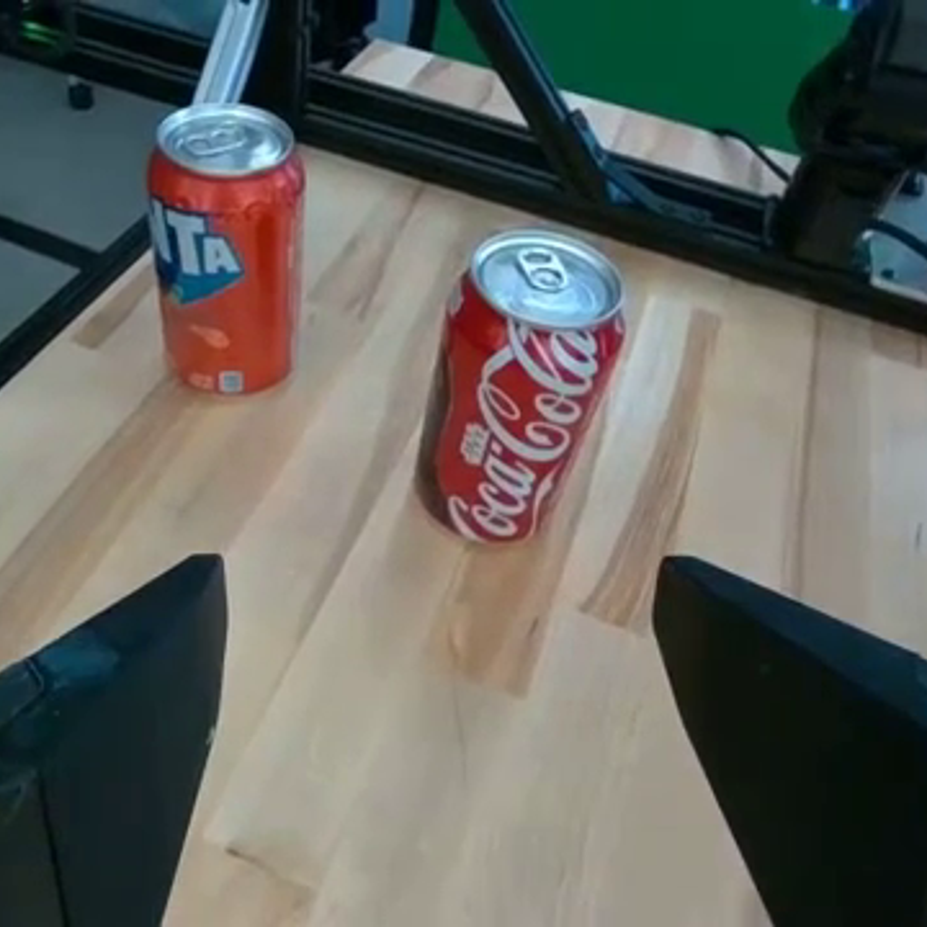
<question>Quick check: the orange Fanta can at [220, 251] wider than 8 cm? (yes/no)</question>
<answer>No</answer>
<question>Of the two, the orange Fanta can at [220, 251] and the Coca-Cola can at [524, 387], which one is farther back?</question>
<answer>The orange Fanta can</answer>
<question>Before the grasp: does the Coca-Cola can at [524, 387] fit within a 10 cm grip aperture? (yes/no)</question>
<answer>Yes</answer>
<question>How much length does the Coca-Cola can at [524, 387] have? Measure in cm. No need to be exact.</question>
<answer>Approximately 13 cm</answer>
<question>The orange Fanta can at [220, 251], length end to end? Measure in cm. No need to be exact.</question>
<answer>Approximately 13 cm</answer>
